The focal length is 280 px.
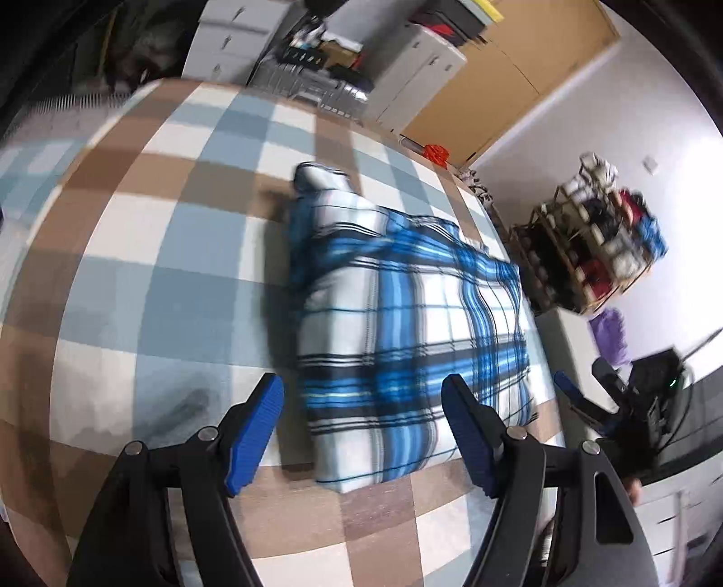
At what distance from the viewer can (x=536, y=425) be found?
29.4 centimetres

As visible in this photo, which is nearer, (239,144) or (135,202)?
(135,202)

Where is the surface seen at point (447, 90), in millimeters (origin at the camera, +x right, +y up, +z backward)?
(535, 1338, -1308)

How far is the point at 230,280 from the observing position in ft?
0.57

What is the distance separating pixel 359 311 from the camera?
0.16 metres

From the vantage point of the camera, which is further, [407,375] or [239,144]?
[239,144]

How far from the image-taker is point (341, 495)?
155 millimetres

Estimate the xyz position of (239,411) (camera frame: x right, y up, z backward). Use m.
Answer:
(-0.041, -0.036, -0.083)

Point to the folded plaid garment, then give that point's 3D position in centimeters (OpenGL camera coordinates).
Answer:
(407, 325), at (2.8, -1.3, -17.1)

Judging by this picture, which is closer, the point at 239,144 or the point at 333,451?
the point at 333,451

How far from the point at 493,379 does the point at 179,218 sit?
0.28 m

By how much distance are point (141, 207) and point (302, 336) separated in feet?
0.51

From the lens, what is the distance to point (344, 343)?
0.16 m

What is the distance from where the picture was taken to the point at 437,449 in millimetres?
161

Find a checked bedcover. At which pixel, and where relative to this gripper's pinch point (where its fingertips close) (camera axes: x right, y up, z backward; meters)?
(136, 253), offset (-0.148, 0.068, -0.008)

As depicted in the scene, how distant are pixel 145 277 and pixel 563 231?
1.50 meters

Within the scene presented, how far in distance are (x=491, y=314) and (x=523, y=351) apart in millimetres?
71

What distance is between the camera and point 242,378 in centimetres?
15.3

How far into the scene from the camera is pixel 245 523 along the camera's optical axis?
0.11 meters
